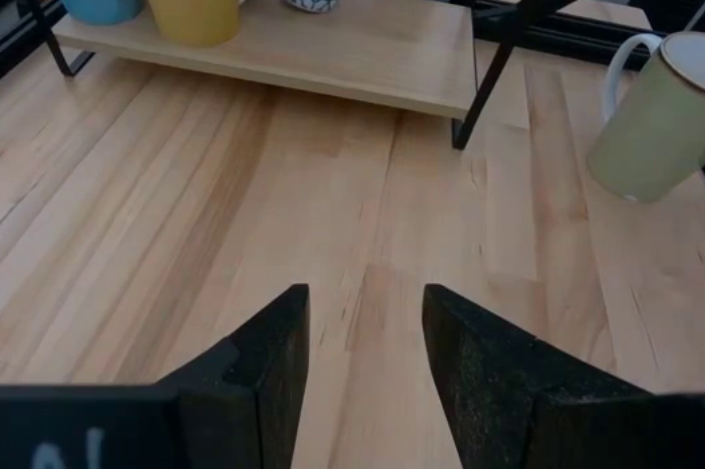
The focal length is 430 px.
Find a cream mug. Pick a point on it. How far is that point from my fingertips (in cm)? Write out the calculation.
Where the fingertips would meet: pixel (373, 308), depth ≈ 11.0 cm
Cream mug: pixel (685, 114), depth ≈ 32.9 cm
Forward = object depth - fingertip depth = 32.9 - 11.0 = 21.9 cm
Right of the fingertips ≈ 26.1 cm
Down from the fingertips ≈ -11.1 cm
Distance = √(forward² + right² + down²) = √(21.9² + 26.1² + (-11.1)²) = 35.8 cm
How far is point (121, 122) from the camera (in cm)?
39.8
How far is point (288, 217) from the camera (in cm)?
35.2
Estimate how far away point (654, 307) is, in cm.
33.4
